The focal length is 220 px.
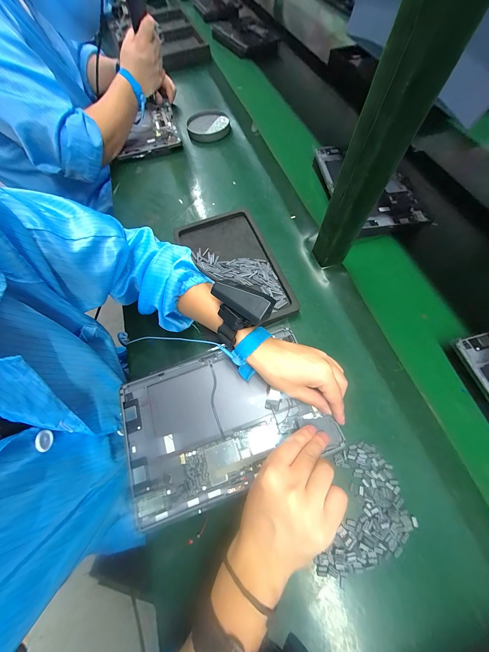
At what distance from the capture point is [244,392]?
0.303 metres

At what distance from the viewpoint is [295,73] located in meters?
0.805

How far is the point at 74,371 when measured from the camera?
24.7cm

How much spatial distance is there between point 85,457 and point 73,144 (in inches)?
22.48

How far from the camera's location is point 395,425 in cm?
29.5

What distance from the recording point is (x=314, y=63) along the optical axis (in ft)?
2.472

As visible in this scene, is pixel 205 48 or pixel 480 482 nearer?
pixel 480 482

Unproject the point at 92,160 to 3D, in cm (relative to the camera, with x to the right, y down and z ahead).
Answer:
(-32.5, -35.5, 48.0)

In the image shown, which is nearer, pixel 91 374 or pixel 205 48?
pixel 91 374

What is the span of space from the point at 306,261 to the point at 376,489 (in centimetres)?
34.4

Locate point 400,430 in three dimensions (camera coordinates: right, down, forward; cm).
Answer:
(20.4, 13.7, 29.2)

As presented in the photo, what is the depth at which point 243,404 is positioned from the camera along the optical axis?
0.971ft

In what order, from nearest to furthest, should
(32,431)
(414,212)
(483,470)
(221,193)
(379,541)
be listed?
(32,431) → (379,541) → (483,470) → (414,212) → (221,193)

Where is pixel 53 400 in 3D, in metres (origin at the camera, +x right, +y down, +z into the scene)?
(-0.176, 0.068, 0.206)

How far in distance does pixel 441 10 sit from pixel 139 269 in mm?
325

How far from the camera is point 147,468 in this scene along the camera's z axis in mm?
270

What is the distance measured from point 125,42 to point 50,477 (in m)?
0.843

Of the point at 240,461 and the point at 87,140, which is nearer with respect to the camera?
the point at 240,461

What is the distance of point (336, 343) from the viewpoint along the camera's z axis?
0.345 meters

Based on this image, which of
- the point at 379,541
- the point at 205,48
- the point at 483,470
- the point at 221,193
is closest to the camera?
the point at 379,541

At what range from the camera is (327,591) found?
23.3cm

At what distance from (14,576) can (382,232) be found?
636mm

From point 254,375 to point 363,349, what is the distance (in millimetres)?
170
